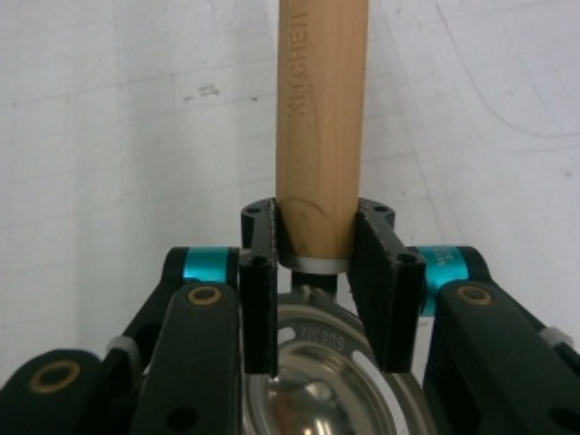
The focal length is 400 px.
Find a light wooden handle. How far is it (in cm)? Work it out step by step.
Location: (323, 24)
Edge pixels: (278, 135), (359, 137)
Span in pixels = sqrt((359 - 278)^2 + (137 - 135)^2) = 81 px
True span: about 1.9 cm
Depth = focal length * true span / span in pixels = 400 * 1.9 / 81 = 9.4 cm
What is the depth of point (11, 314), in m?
0.146
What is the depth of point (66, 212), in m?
0.158
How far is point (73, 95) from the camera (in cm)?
17.7
